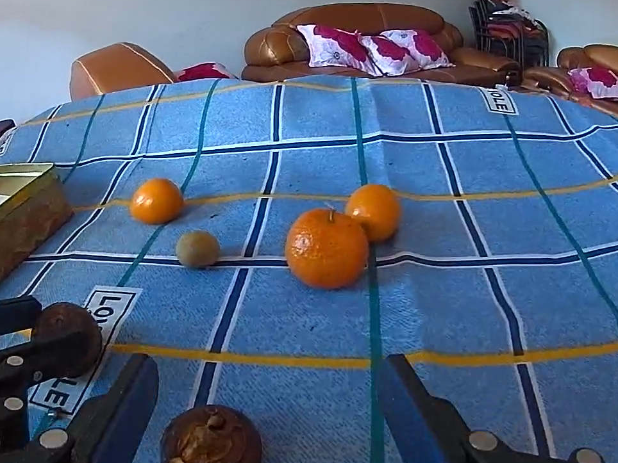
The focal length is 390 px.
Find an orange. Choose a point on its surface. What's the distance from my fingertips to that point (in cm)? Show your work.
Where the fingertips would meet: at (268, 365), depth: about 12.9 cm
Orange: at (326, 245), depth: about 20.5 cm
Ahead = object depth - fingertip depth = 20.5 - 12.9 = 7.6 cm
Right of the fingertips: about 3.1 cm
Down from the fingertips: about -4.3 cm
Straight-line distance = sqrt(ahead^2 + right^2 + down^2) = sqrt(7.6^2 + 3.1^2 + (-4.3)^2) = 9.3 cm
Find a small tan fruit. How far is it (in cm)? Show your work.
Location: (198, 248)
Opposite edges: (175, 249), (219, 249)
Span in the image = 219 - 175 = 44 px
True span: about 2.8 cm
Depth = focal length * true span / span in the image = 390 * 2.8 / 44 = 24.8 cm
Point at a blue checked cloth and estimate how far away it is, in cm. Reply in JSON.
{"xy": [561, 282], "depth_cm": 19.3}
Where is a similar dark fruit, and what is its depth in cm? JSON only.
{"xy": [213, 447], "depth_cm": 12.9}
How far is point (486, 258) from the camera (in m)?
0.224
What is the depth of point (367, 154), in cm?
33.4
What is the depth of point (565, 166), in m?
0.273
